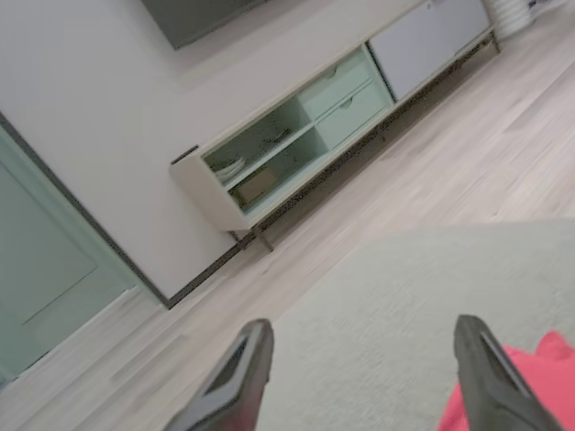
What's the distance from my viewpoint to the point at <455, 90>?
That's 2537 millimeters.

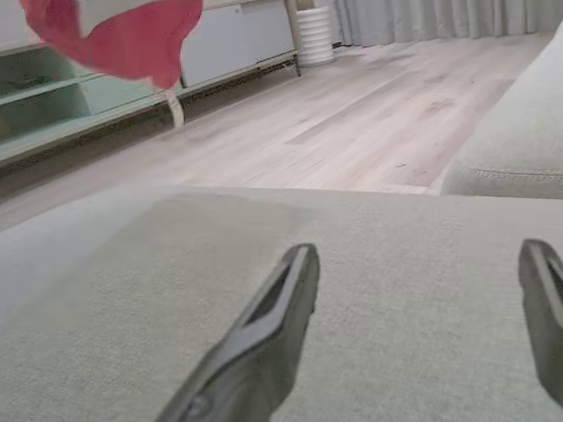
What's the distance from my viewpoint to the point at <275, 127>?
That's 2163 millimeters.

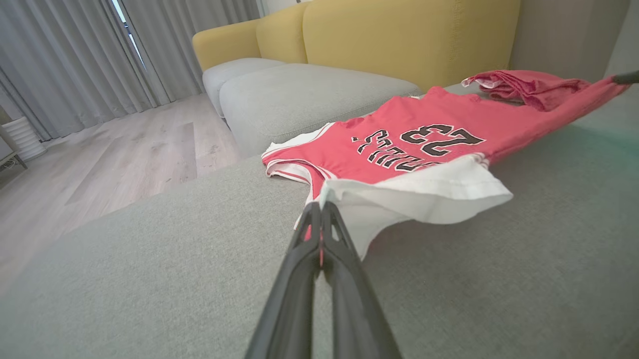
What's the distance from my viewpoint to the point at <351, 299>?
That's 64 millimeters.

